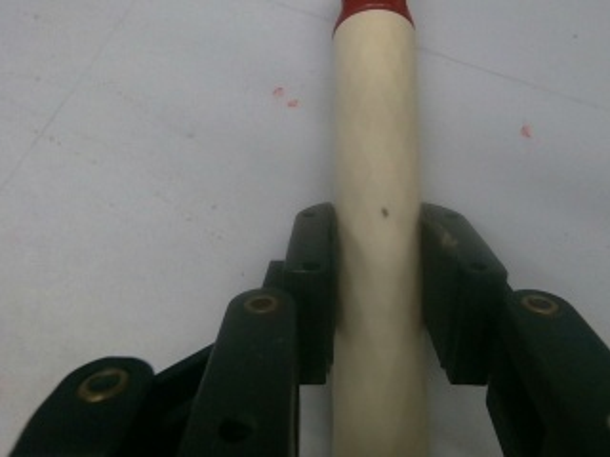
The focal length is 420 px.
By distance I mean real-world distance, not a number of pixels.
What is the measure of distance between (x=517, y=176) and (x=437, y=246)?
54 mm

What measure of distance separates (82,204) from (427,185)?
0.328 ft

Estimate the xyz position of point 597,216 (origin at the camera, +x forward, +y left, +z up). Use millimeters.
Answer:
(112, -84, 4)

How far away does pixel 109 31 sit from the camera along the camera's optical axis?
144 mm

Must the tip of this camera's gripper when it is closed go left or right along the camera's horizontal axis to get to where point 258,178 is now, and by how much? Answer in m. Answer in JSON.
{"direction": "left", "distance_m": 0.032}

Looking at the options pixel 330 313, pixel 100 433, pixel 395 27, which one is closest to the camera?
pixel 100 433

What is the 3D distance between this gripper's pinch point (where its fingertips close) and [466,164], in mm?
39

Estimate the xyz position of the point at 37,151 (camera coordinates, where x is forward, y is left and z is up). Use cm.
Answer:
(13.2, 8.0, 2.3)

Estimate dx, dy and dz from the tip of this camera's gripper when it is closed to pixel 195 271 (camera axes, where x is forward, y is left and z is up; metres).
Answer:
(0.005, 0.049, -0.005)

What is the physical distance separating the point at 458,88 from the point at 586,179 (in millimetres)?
47

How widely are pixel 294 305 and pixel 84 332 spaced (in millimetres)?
72

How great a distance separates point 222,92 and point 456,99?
2.91 inches

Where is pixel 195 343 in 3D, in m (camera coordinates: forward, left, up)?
(0.110, 0.028, -0.030)

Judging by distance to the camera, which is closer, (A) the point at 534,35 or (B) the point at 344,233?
(B) the point at 344,233

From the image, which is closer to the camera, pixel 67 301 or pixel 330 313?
pixel 330 313

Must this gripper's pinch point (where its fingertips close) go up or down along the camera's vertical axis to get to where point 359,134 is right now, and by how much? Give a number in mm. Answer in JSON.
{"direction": "up", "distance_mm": 28}

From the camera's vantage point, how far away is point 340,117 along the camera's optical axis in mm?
97

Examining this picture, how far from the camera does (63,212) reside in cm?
12.5

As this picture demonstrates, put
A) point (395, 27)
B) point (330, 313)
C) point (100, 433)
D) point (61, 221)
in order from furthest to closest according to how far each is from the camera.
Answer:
1. point (61, 221)
2. point (395, 27)
3. point (330, 313)
4. point (100, 433)

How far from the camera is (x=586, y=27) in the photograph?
131 mm

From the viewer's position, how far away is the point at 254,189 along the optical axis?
12.2 cm

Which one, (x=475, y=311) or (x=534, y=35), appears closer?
(x=475, y=311)

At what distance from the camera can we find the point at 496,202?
0.115 m

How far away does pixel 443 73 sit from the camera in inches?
5.10

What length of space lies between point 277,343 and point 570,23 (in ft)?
0.477

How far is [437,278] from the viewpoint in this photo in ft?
0.266

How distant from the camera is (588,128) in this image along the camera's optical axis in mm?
120
